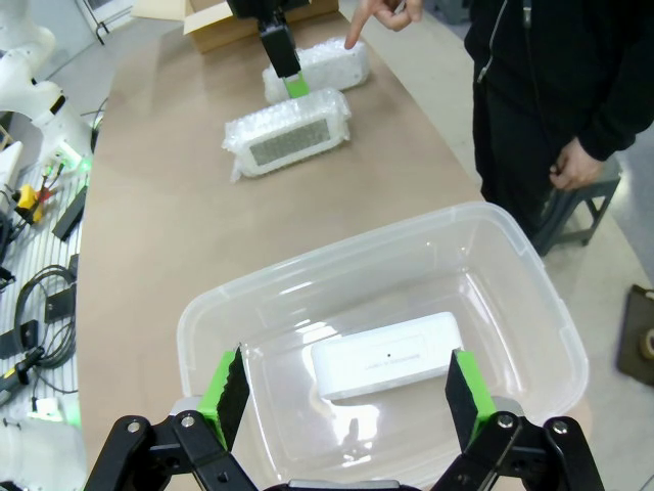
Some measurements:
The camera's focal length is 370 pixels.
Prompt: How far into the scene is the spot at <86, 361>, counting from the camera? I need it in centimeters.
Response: 42.1cm

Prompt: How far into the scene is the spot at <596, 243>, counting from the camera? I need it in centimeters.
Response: 132.1cm

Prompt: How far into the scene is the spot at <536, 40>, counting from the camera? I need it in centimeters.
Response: 43.7cm

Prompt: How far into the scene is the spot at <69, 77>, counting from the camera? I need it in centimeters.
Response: 286.5cm

